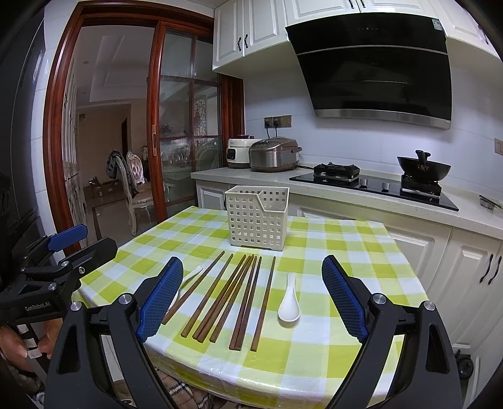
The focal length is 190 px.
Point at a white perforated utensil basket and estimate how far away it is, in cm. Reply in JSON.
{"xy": [257, 210], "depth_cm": 46.1}
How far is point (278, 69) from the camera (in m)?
1.26
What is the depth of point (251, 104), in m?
1.56
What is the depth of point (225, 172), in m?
1.29
